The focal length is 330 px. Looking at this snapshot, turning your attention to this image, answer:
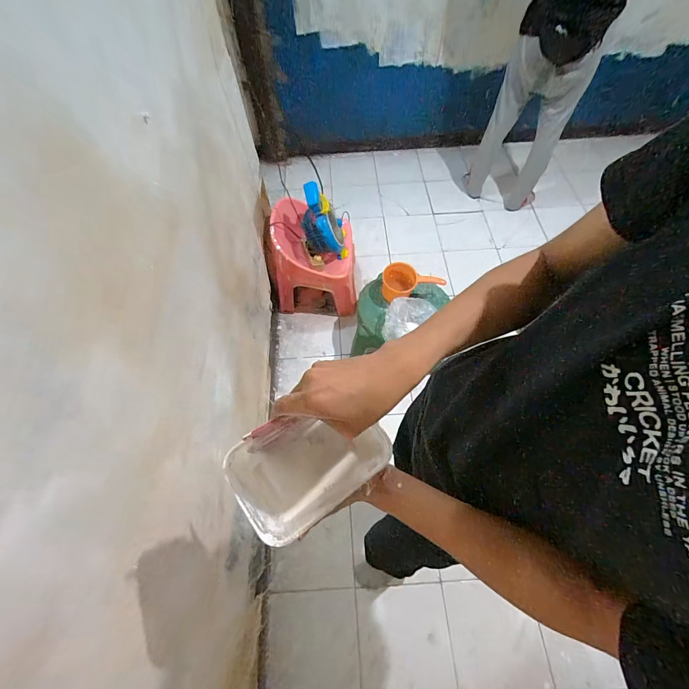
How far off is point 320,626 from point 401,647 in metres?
0.275

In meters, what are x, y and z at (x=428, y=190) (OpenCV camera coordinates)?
(0.535, -0.980, 2.091)

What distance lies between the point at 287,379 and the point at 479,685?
3.978 feet

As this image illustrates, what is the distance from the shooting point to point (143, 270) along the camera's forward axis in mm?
720

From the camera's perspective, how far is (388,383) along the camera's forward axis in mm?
298

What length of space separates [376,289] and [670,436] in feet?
3.971

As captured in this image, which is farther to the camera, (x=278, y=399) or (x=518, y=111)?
(x=518, y=111)

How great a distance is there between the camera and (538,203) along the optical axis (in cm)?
192.8

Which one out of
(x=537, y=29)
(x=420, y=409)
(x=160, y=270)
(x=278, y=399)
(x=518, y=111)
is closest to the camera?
(x=278, y=399)

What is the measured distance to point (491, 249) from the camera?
183.7cm

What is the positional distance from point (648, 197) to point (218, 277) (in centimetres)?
91.2

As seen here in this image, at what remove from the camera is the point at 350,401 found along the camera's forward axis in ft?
0.951

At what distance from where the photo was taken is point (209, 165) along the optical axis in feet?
2.818

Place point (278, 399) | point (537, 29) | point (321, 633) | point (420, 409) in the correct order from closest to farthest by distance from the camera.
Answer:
point (278, 399) < point (420, 409) < point (321, 633) < point (537, 29)

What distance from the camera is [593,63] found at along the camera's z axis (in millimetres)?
1458

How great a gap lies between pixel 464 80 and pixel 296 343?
2.158m

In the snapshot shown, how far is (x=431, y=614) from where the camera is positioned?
1128 mm

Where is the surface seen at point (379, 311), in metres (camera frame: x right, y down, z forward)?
(0.144, -0.135, 1.339)

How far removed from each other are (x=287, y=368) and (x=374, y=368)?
4.059ft

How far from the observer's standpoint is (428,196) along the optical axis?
205.0 centimetres

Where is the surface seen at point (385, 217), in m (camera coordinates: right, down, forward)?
(0.241, -0.744, 1.918)

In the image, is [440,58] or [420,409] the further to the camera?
[440,58]

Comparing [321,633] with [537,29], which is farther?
[537,29]
